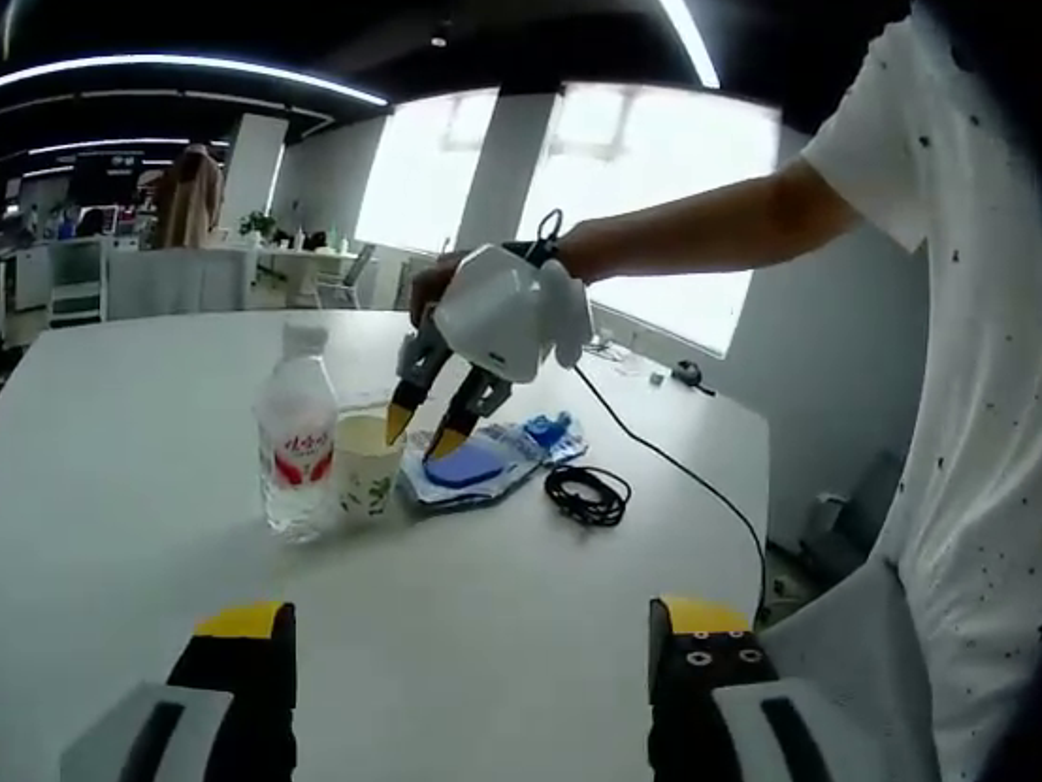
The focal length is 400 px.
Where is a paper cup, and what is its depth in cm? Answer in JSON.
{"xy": [368, 462], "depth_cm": 30.9}
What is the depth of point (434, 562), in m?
0.327
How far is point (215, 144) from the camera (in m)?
3.722
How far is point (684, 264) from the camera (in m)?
0.269
